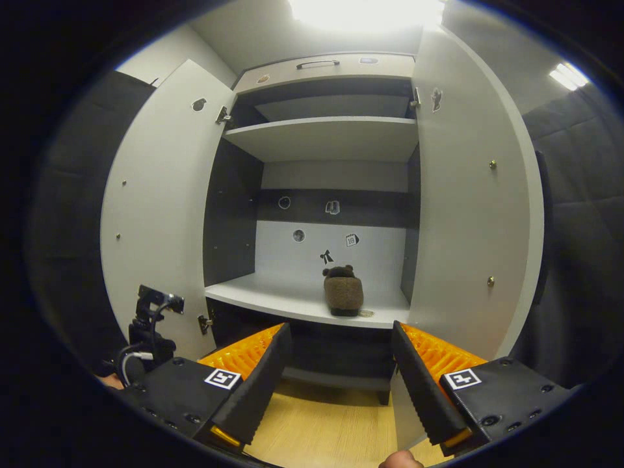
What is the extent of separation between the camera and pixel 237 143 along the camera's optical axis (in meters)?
0.525

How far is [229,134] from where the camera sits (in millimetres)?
467

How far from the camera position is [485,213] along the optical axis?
12.5 cm

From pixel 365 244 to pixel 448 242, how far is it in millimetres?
417

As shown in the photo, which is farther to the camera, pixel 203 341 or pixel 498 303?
pixel 203 341

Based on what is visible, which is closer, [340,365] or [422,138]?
[422,138]

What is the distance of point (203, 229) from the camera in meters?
0.458

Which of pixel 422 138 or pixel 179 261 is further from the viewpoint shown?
pixel 179 261

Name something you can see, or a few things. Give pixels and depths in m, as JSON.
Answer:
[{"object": "cabinet", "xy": [325, 140], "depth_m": 0.493}]

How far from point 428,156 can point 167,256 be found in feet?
1.721

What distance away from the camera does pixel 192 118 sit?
341 millimetres

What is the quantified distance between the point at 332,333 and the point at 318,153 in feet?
2.089

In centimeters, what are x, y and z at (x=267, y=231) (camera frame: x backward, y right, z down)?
(-70.9, -15.6, -1.2)

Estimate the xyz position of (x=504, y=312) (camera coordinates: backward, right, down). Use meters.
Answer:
(-0.083, 0.125, 0.060)

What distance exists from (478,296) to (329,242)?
1.752 ft

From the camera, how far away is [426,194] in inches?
11.60

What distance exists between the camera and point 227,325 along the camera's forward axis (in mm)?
518

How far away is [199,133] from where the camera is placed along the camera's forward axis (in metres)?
0.382
